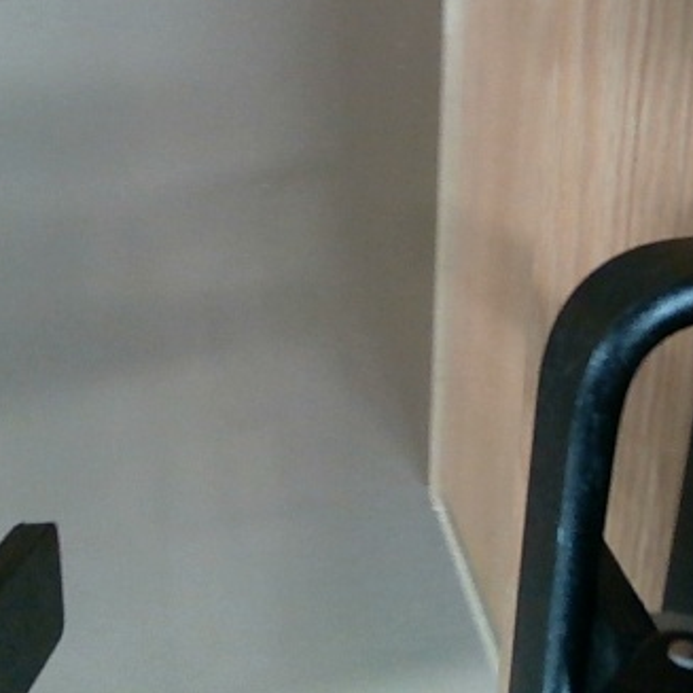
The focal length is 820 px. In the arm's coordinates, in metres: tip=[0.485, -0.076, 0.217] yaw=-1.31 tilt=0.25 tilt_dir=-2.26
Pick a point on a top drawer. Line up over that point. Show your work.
Top drawer: pixel (564, 30)
Going straight down, the gripper lands at: (255, 176)
Offset right in the image ≈ 0.079 m
Offset up in the image ≈ 0.079 m
Image right, in the arm's axes = (cos(yaw), sin(yaw)) = (cos(-1.31), sin(-1.31)) = (0.258, -0.966)
Image up, in the arm's axes = (-sin(yaw), cos(yaw)) = (0.966, 0.258)
Move = offset right × image right + offset up × image up = 0.079 × (0.258, -0.966) + 0.079 × (0.966, 0.258) = (0.097, -0.056) m
Target = tip + move = (0.485, -0.076) + (0.097, -0.056) = (0.582, -0.132) m
Distance to move = √(0.097² + (-0.056)²) = 0.112 m
Lined up already (within 0.02 m)? 0.112 ≥ 0.02, so no
